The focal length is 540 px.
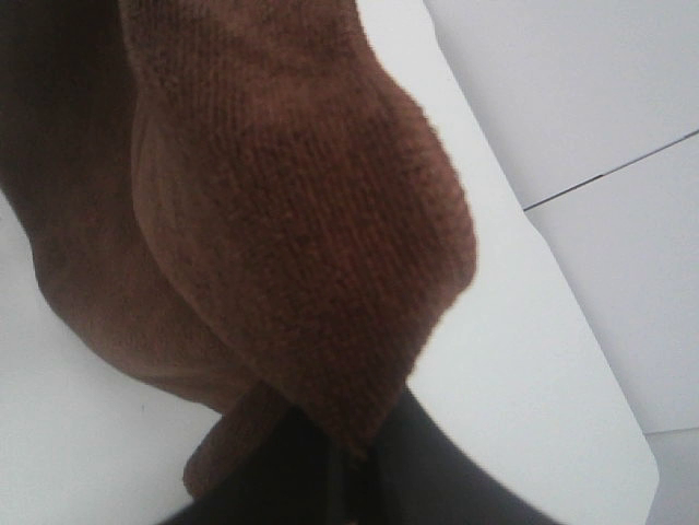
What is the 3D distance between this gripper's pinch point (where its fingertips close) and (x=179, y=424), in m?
0.266

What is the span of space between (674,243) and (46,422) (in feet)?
2.548

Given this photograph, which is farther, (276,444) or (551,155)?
(551,155)

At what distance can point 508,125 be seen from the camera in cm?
85.2

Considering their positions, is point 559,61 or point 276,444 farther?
point 559,61

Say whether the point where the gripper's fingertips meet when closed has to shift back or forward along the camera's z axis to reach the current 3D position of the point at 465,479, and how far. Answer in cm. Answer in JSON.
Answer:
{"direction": "back", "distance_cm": 5.0}

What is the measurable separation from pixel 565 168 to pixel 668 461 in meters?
0.525

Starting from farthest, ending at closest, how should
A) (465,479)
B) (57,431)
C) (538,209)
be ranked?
1. (538,209)
2. (57,431)
3. (465,479)

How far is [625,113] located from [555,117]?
0.305 feet

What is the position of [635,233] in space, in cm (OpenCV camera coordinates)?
(41.0, -1.5, 79.3)

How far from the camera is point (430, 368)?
582 mm

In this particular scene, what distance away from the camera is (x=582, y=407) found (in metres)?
0.809

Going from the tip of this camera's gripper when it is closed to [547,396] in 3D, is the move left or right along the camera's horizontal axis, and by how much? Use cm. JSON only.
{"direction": "right", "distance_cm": 26.8}

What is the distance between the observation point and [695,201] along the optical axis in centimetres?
72.7

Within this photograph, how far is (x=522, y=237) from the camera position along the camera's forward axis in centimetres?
86.5

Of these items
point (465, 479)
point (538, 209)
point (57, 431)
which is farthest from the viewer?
point (538, 209)

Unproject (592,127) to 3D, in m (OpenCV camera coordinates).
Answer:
(0.337, -0.161, 0.766)

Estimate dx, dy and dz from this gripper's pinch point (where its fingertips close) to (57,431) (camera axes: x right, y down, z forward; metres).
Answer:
(-0.157, 0.069, 0.176)

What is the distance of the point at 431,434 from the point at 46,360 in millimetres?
287

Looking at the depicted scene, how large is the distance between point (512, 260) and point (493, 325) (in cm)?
14.5

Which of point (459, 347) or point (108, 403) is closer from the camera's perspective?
point (108, 403)

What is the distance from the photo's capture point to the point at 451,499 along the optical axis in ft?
0.213

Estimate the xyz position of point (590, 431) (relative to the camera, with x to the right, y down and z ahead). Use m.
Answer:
(0.349, 0.272, 0.800)

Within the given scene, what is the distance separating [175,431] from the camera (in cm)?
34.5

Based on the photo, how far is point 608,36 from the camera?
2.321 feet

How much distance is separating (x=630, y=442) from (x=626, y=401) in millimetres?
68

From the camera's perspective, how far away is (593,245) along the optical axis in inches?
33.17
